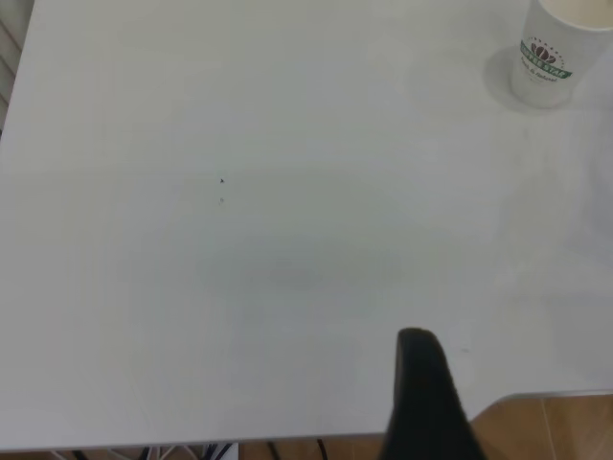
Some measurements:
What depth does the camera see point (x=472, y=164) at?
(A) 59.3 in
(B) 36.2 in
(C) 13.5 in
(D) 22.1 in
(D) 22.1 in
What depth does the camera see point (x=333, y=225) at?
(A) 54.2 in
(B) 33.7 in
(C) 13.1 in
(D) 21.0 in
(D) 21.0 in
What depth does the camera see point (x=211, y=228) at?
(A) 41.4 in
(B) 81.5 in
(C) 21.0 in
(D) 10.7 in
(C) 21.0 in
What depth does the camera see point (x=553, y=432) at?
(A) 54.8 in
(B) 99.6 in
(A) 54.8 in
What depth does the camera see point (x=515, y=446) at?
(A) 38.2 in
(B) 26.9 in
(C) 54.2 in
(C) 54.2 in
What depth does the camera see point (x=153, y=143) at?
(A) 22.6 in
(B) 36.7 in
(A) 22.6 in
